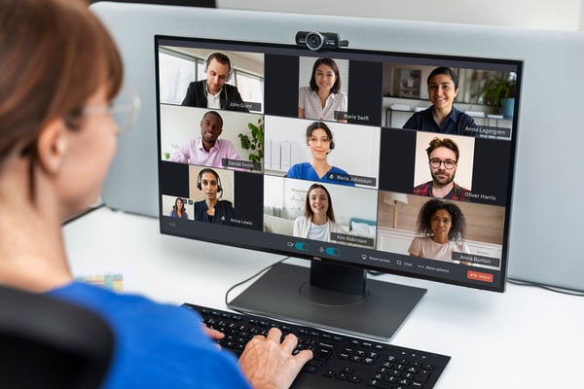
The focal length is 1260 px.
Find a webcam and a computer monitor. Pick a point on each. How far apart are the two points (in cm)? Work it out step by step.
Webcam: at (319, 40), depth ≈ 171.6 cm
Computer monitor: at (340, 169), depth ≈ 175.5 cm
Difference in the image plane ≈ 17.8 cm
Depth difference = 175.5 − 171.6 = 3.9 cm
Total distance = √(difference in the image plane² + depth difference²) = √(17.8² + 3.9²) = 18.2 cm
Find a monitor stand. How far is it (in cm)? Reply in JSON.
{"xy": [331, 300], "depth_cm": 182.0}
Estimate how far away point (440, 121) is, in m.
1.681
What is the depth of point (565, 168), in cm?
179.3
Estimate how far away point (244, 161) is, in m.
1.817
